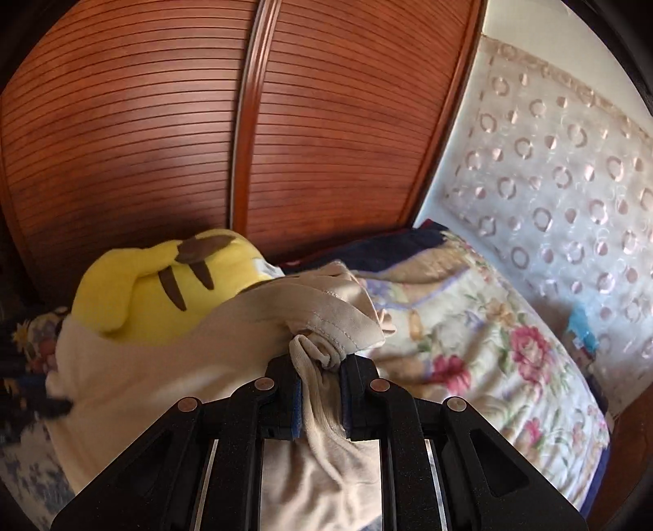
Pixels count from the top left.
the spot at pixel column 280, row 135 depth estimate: 51.5 centimetres
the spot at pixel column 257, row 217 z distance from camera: 63.7 centimetres
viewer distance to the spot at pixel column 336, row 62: 43.5 centimetres
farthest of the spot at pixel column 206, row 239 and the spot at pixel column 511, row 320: The spot at pixel column 511, row 320
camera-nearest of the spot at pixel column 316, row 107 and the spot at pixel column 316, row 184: The spot at pixel column 316, row 107
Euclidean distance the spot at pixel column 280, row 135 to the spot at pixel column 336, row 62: 23.1 centimetres
